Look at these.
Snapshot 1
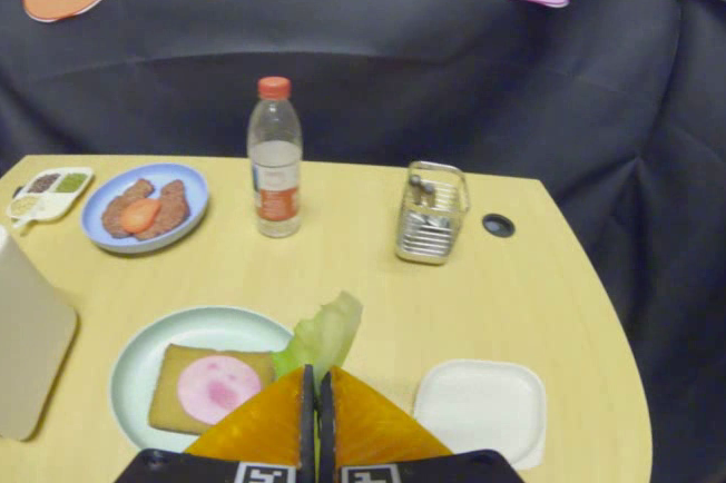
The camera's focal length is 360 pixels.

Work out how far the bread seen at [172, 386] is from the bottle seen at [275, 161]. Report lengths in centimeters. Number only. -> 29.2
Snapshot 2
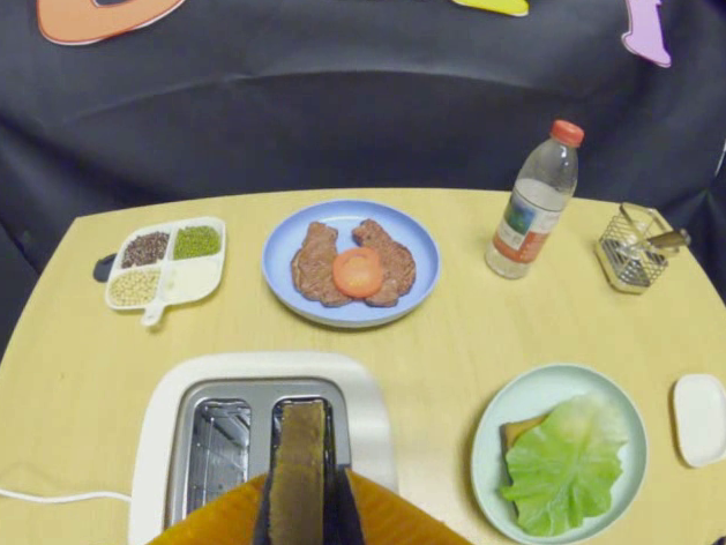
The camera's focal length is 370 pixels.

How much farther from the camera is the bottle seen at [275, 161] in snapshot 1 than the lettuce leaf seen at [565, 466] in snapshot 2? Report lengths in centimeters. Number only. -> 15.6
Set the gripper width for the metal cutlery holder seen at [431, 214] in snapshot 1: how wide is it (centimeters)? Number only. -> 7.6
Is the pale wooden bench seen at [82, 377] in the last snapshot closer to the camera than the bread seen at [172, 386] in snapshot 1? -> No.
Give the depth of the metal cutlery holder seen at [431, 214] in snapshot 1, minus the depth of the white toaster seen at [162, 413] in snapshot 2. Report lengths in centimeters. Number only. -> 24.3
